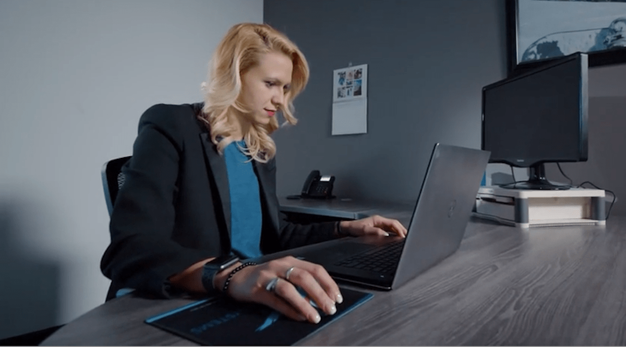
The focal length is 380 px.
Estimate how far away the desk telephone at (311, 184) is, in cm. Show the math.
Edges: (286, 197), (333, 197)
Real size across the view ~ 26.8 cm
Apparent size = 333 - 286 = 47 px
Distance = focal length * real size / apparent size = 380 * 26.8 / 47 = 216.7 cm
